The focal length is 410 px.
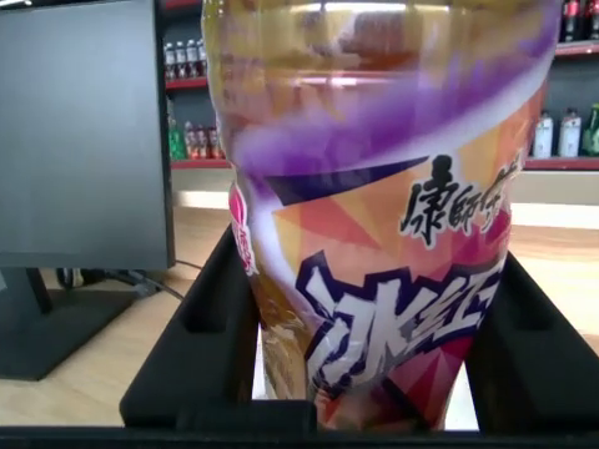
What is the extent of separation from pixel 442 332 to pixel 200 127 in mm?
2070

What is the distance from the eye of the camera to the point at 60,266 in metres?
0.499

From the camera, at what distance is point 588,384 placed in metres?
0.065

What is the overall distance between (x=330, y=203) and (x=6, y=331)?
65.1 cm

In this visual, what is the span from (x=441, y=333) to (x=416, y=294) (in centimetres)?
1.3

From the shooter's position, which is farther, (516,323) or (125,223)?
(125,223)

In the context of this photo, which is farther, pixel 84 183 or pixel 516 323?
pixel 84 183

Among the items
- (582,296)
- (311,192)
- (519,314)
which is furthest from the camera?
(582,296)

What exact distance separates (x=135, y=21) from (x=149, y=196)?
0.182 metres

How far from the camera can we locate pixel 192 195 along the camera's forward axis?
0.487 metres

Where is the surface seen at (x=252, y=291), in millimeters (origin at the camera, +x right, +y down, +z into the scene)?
(-10, 15, 92)

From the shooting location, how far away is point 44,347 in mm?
516

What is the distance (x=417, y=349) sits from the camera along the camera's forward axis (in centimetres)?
7.7

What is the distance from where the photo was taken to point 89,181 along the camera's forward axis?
18.86 inches

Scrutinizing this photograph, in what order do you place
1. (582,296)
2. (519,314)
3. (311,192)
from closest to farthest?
1. (311,192)
2. (519,314)
3. (582,296)

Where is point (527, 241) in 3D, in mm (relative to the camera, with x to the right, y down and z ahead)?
(261, 20, 451)

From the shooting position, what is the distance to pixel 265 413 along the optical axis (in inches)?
2.41

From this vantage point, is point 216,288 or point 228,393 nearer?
point 228,393

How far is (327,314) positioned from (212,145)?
1978 mm

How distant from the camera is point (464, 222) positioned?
64 millimetres

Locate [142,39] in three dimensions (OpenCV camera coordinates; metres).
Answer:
(-0.163, -0.194, 0.437)

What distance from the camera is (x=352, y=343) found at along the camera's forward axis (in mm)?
75

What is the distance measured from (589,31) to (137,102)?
66.27 inches
